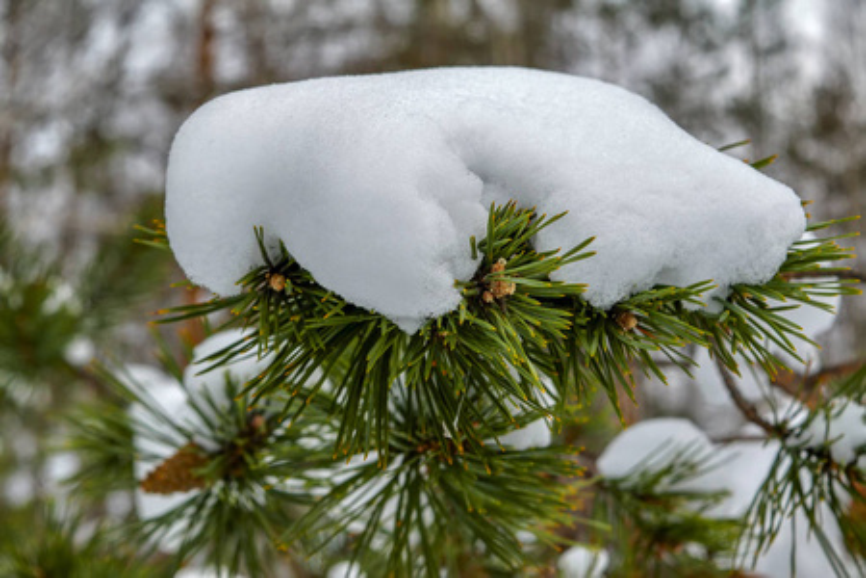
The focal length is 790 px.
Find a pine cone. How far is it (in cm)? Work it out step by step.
Location: (178, 472)
Edge pixels: (145, 490), (204, 455)
Size in pixels = √((204 − 145)² + (490 − 455)²) = 69 px
Physical size ≈ 3.9 cm
Distance = focal length × physical size / size in pixels = 790 × 3.9 / 69 = 44.7 cm
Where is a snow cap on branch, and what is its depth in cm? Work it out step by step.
Location: (443, 183)
Edge pixels: (172, 172), (795, 201)
Size in pixels = √((795 − 172)² + (201 − 172)²) = 624 px
Physical size ≈ 25.1 cm
Distance = focal length × physical size / size in pixels = 790 × 25.1 / 624 = 31.8 cm
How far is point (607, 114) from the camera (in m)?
0.338
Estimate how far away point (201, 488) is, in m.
0.455
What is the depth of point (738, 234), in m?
0.320
